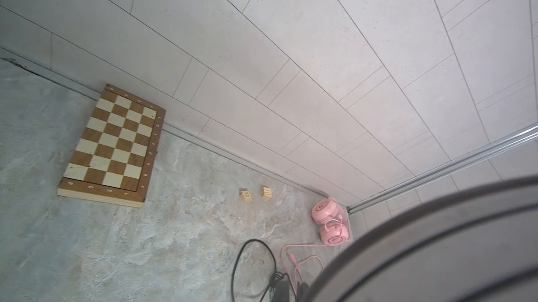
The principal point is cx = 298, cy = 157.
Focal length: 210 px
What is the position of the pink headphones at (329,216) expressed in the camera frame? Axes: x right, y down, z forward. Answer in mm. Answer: [142, 150, 744]
